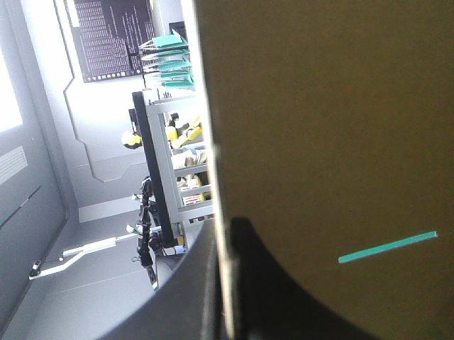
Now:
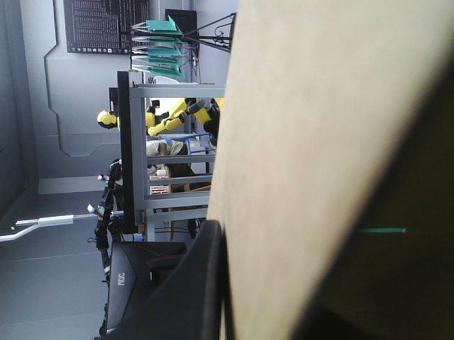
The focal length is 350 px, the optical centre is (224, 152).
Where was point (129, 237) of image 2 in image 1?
[171, 251]
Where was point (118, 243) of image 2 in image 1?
[161, 258]
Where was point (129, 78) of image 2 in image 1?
[144, 97]
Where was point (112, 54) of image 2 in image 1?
[125, 76]
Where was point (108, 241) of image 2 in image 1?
[152, 258]
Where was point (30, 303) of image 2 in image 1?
[89, 328]
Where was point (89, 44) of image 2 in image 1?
[102, 72]
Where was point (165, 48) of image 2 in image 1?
[175, 61]
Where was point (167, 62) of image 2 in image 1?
[178, 75]
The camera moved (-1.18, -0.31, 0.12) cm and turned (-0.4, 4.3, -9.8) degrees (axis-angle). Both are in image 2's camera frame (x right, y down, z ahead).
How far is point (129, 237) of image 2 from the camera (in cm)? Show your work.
Same point in image 1: (171, 251)
Lens distortion: small
With the camera's turn undone = (171, 251) rotated by (0.4, -4.3, 9.8) degrees = (128, 237)
Shift in x = 128 - 129 = -1 px, too small to triangulate
Depth by eye ≈ 240.9 cm
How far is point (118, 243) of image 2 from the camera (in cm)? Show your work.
Same point in image 1: (161, 258)
Lens distortion: small
With the camera's turn undone = (161, 258) rotated by (0.4, -4.3, 9.8) degrees = (116, 243)
Shift in x = 116 - 118 = -2 px, too small to triangulate
Depth by eye ≈ 217.0 cm
